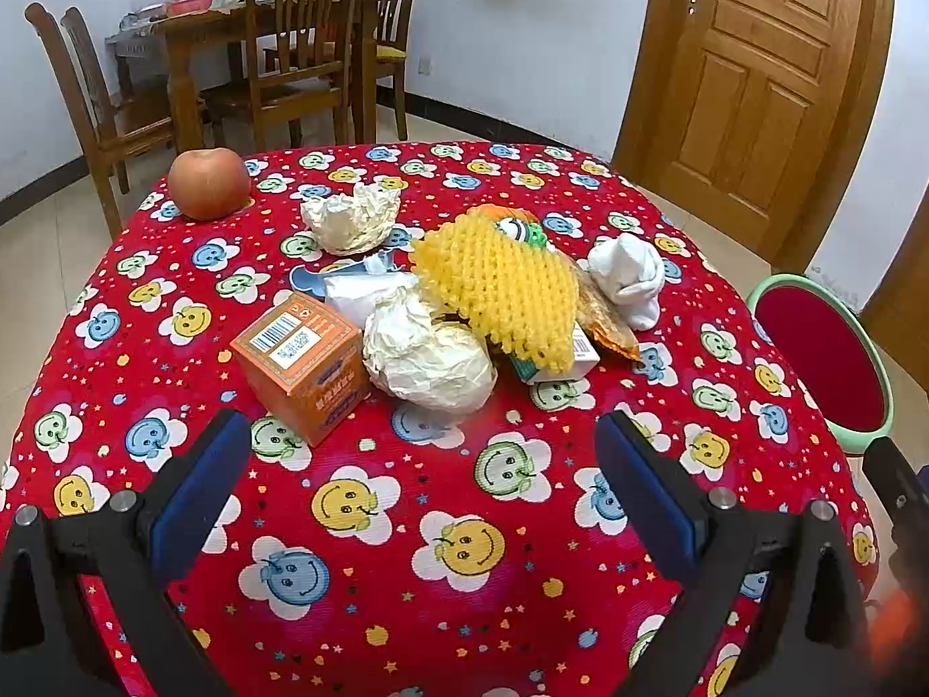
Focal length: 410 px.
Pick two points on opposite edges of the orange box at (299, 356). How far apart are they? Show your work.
Actual size ≈ 6.2 cm
Opposite edges: (259, 318), (353, 409)
Size in the image = sqrt((353 - 259)^2 + (409 - 318)^2) = 131 px
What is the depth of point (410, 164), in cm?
41.8
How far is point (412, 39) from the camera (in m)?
1.963
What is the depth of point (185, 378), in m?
0.205
